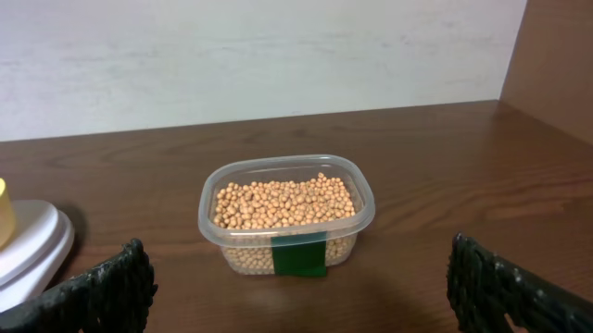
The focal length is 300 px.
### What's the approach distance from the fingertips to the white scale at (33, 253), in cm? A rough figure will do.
About 15 cm.

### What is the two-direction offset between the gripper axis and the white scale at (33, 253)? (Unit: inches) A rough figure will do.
Go 10 in to the left and 5 in down.

